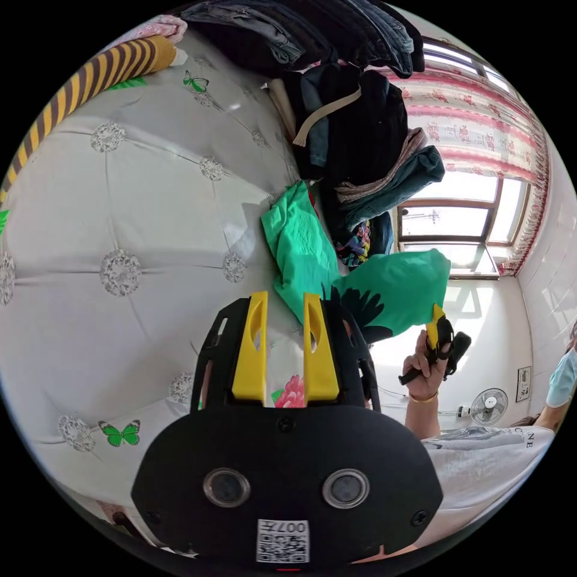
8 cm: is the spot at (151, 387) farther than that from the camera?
yes
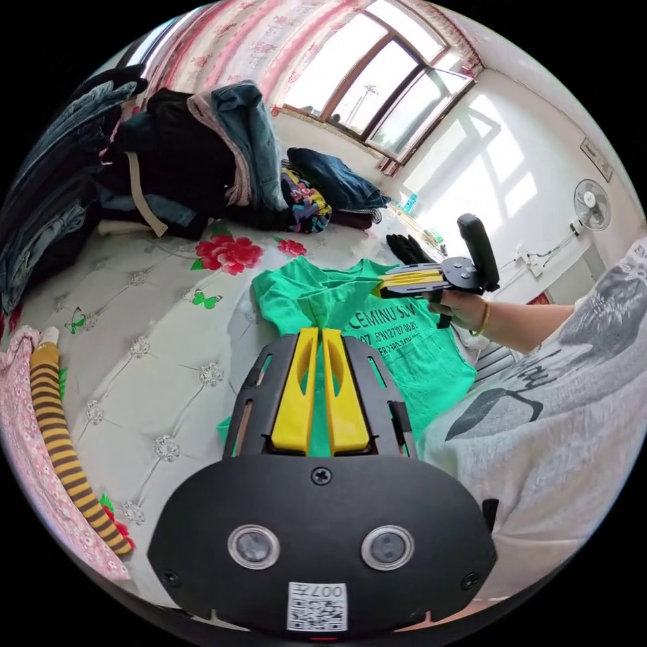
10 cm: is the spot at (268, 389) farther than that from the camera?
no
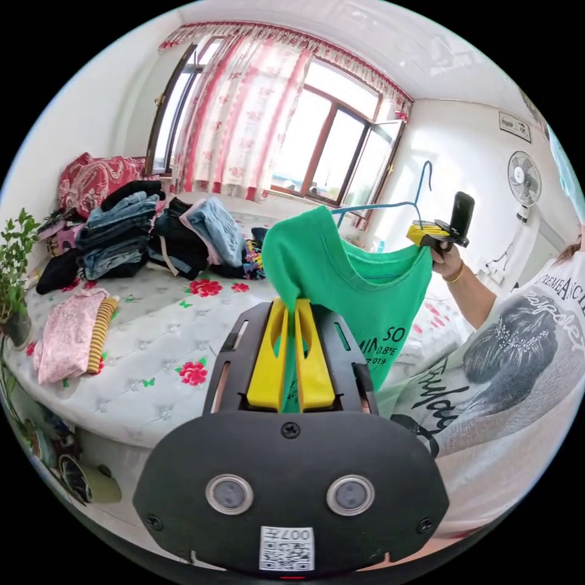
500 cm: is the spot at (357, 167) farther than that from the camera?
no
